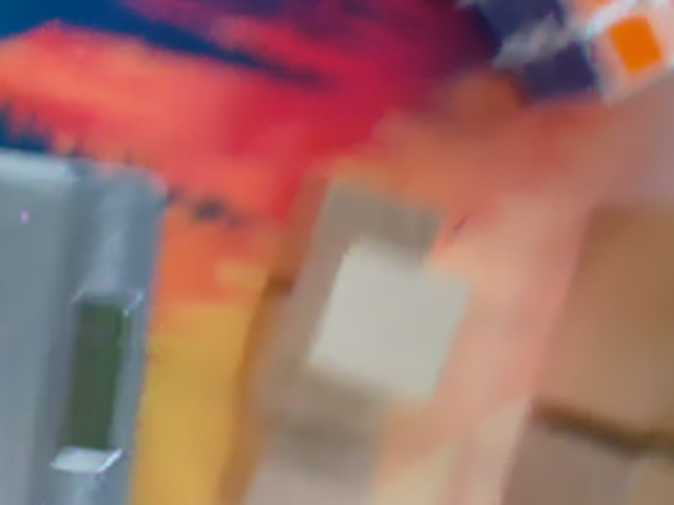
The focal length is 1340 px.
### Depth of point (470, 420) from the viewer? Report lengths in cm.
~37.5 cm

### What is the direct line distance between point (568, 476) and point (497, 75)? Report lengths in cm.
~10.7 cm

### What's the distance from my viewpoint to point (636, 455)? Report lengths in cm.
~32.6 cm

### Order point (497, 75) and point (408, 387) by distance to the camera: which is closest?
point (408, 387)

### Give me the range from the camera to point (188, 322). Report lengths in cm.
~35.1 cm

